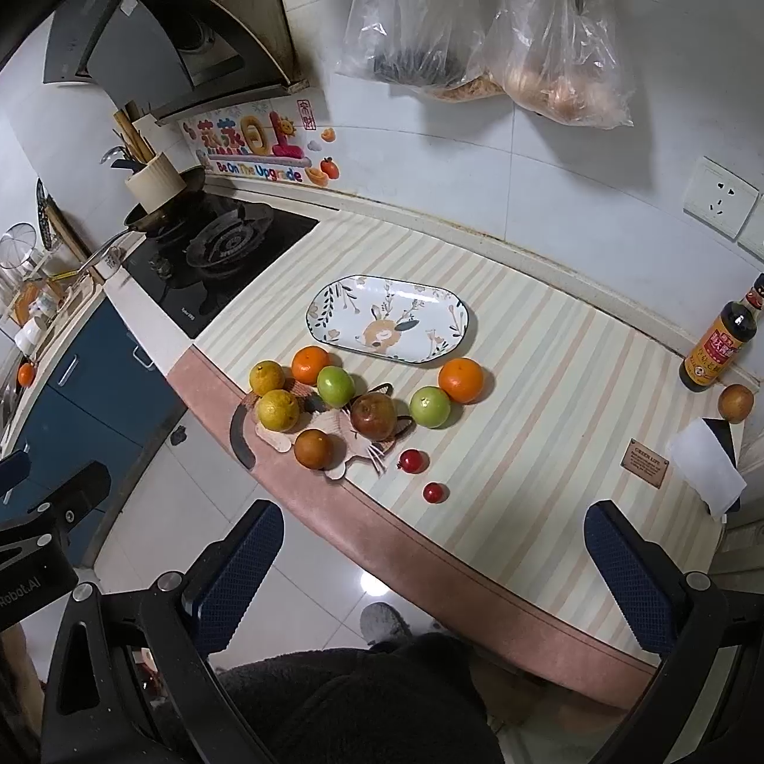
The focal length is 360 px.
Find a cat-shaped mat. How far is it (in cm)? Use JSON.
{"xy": [334, 429], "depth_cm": 52.4}
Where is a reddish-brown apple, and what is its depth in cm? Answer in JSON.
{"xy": [374, 416], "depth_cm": 47.3}
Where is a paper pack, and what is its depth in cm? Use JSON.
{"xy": [709, 463], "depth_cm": 43.7}
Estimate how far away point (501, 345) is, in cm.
57.2
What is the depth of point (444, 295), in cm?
59.6
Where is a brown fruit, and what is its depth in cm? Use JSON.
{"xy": [736, 403], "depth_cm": 44.4}
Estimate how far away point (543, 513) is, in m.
0.448
